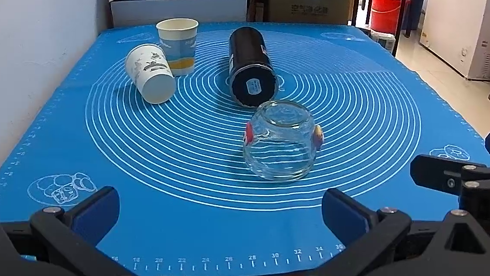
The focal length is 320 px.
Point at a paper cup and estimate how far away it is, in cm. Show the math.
Position in the image: (148, 68)
Edges: (132, 81), (168, 66)
Apparent span = √((168 - 132)² + (81 - 66)²) = 39 px
True span ≈ 5.5 cm
Depth = focal length · true span / apparent span = 320 · 5.5 / 39 = 45.1 cm
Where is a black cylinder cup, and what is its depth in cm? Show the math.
Position in the image: (253, 84)
Edges: (229, 73), (269, 60)
Apparent span = √((269 - 229)² + (73 - 60)²) = 42 px
True span ≈ 5.8 cm
Depth = focal length · true span / apparent span = 320 · 5.8 / 42 = 44.2 cm
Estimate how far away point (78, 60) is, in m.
0.630
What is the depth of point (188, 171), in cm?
33.4
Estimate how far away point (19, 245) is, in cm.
8.0
